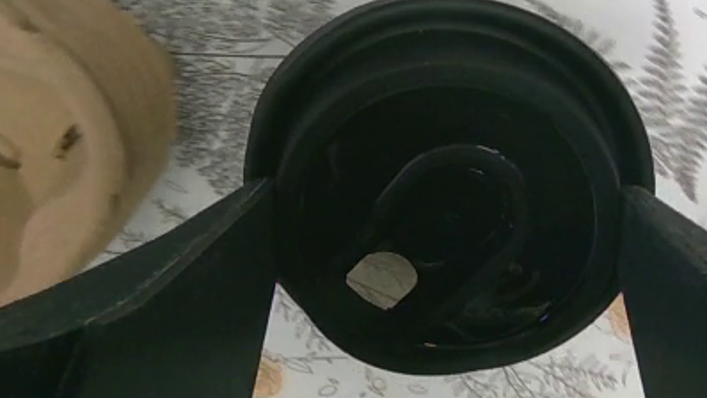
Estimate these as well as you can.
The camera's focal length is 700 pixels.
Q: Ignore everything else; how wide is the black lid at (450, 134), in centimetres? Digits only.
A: 7.8
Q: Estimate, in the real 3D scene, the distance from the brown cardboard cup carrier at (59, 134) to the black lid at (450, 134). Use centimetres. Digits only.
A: 15.9
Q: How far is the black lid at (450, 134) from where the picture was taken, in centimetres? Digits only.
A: 13.6
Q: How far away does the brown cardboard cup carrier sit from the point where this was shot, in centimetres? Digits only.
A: 22.8
